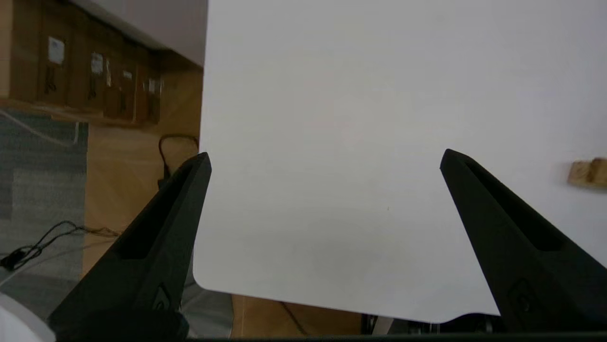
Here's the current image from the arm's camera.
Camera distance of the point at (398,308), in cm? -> approximately 45.5 cm
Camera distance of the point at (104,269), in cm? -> approximately 7.1 cm
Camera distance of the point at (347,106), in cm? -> approximately 46.6 cm
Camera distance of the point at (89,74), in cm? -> approximately 98.9 cm
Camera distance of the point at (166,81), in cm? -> approximately 135.9 cm
